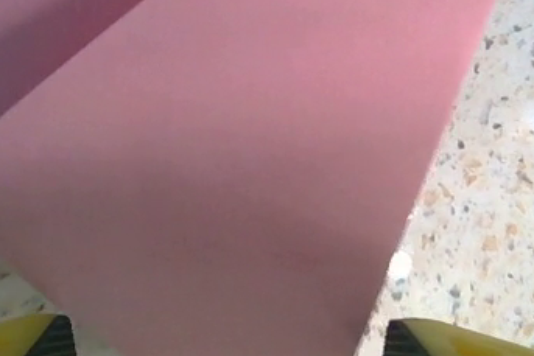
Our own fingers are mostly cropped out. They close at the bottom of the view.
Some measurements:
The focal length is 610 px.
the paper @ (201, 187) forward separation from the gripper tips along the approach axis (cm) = 1.3
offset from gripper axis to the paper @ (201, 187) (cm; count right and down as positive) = (-0.5, -2.0)
